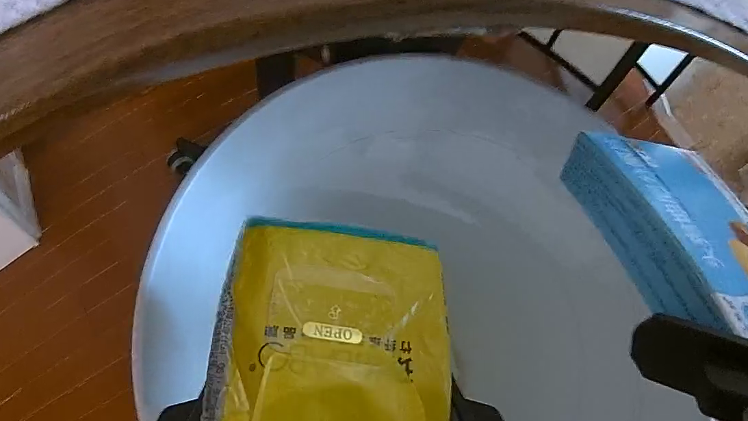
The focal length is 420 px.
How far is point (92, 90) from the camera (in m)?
0.079
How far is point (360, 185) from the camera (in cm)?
20.3
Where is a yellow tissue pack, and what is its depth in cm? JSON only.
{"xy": [330, 363], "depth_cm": 9.1}
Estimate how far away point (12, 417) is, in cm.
81.4
